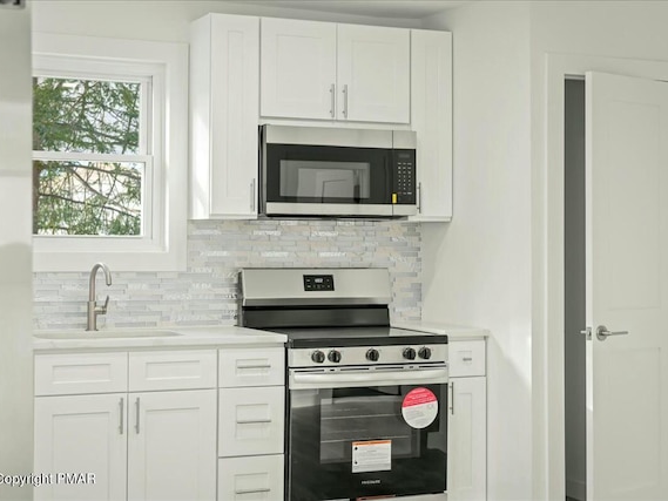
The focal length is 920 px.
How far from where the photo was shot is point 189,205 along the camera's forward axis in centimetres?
430

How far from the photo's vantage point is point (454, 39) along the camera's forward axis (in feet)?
14.7

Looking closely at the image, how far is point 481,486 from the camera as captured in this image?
4.20m

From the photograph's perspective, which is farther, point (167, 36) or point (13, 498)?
point (167, 36)

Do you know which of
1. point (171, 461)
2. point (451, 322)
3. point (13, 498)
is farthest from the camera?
point (451, 322)

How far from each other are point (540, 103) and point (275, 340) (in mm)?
1524

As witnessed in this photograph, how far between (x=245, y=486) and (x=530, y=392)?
4.15 ft

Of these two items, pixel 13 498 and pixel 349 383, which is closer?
pixel 13 498

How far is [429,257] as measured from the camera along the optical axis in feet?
15.5

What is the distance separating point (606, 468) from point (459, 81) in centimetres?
190

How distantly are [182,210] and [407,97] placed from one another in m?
1.19

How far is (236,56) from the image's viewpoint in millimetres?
4108

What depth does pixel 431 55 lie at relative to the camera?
444 centimetres

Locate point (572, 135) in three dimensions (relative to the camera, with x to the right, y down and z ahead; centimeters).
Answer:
(121, -58, 470)

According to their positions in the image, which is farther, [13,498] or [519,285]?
[519,285]

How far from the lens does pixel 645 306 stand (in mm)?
4128

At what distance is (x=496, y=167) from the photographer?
13.7ft

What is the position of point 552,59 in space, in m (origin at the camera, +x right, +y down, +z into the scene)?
(0.94, -0.83, 4.00)

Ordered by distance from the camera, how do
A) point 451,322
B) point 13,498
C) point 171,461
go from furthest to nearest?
1. point 451,322
2. point 171,461
3. point 13,498

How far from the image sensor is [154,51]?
13.9 feet

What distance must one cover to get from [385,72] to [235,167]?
87 centimetres

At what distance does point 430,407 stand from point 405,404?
0.39ft

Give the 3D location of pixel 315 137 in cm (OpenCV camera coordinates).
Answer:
(-9, -51, 419)
